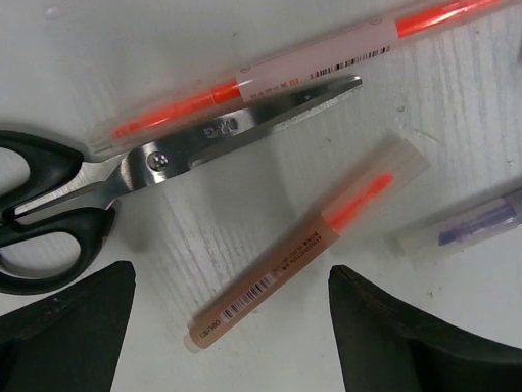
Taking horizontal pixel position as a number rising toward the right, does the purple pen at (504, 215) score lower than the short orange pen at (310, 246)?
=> no
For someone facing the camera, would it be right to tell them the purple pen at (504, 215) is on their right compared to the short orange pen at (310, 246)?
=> no
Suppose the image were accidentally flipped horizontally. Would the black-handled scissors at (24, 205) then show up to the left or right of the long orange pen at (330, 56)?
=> right
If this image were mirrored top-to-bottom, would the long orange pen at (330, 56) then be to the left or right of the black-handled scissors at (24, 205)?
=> right
